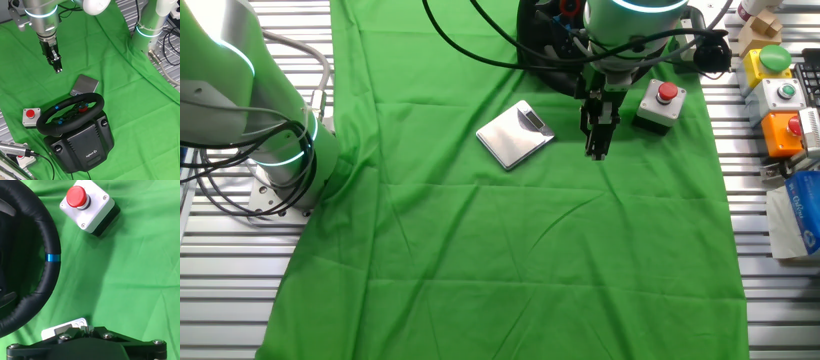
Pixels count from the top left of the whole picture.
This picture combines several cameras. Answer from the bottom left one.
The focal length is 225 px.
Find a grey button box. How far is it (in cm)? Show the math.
Position in the image: (90, 206)
Endpoints: (76, 224), (104, 191)
Size in the image = sqrt((104 - 76)^2 + (224 - 191)^2) = 43 px
True size ≈ 7.1 cm
Distance from the camera = focal length * true size / size in the image = 225 * 7.1 / 43 = 37.2 cm
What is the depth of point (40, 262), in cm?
49.0
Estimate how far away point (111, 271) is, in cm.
42.9
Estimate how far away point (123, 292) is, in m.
0.417
